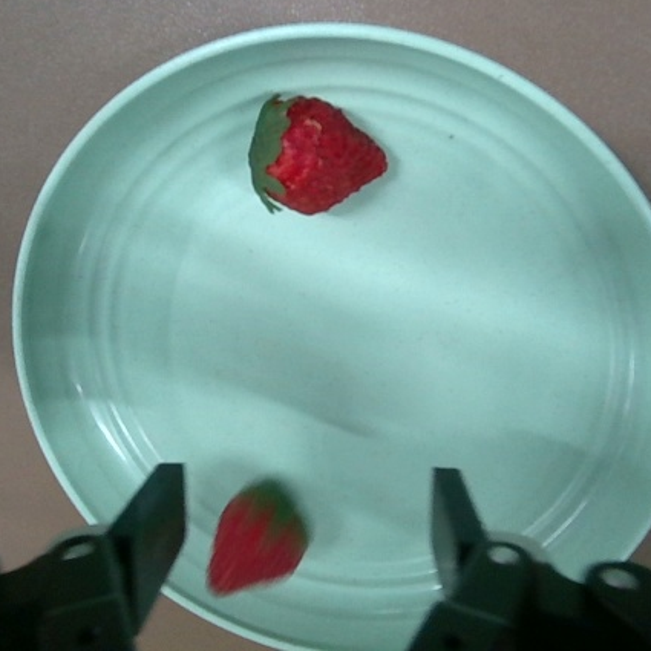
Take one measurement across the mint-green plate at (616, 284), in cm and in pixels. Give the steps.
Physical span ≈ 19.5 cm
Opposite edges: (44, 453), (650, 206)
Span in pixels = √((650 − 44)² + (453 − 206)²) = 654 px
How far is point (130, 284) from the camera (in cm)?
19.2
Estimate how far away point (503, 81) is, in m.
0.14
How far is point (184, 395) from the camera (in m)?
0.20
